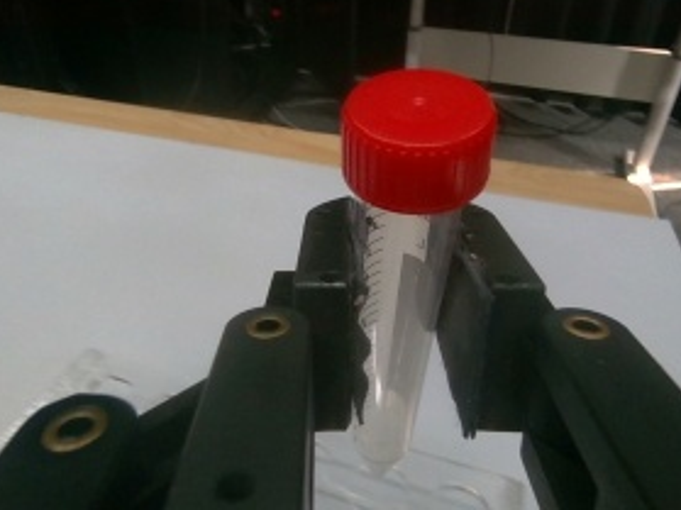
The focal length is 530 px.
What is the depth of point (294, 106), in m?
2.114
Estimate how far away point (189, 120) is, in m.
0.573
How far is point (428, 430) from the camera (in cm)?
24.7
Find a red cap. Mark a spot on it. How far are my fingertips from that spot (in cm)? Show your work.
Where the fingertips would meet: pixel (385, 247), depth ≈ 11.2 cm
Red cap: pixel (418, 130), depth ≈ 5.7 cm
Forward = object depth − fingertip depth = 5.7 − 11.2 = -5.5 cm
Right of the fingertips ≈ -0.1 cm
Down from the fingertips ≈ -1.6 cm
Straight-line distance = √(forward² + right² + down²) = √((-5.5)² + (-0.1)² + (-1.6)²) = 5.7 cm
